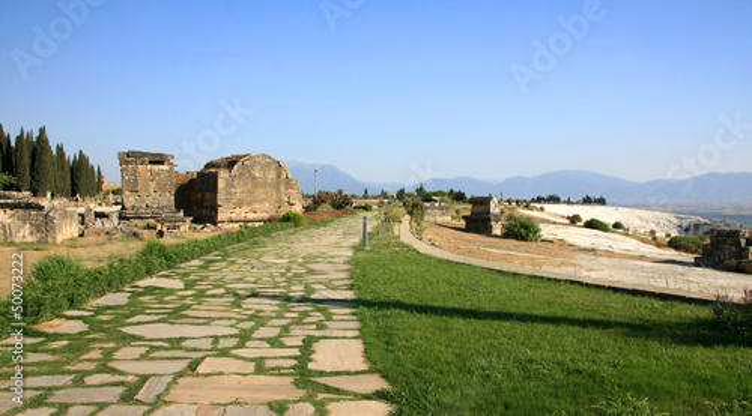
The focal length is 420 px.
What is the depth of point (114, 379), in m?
3.023
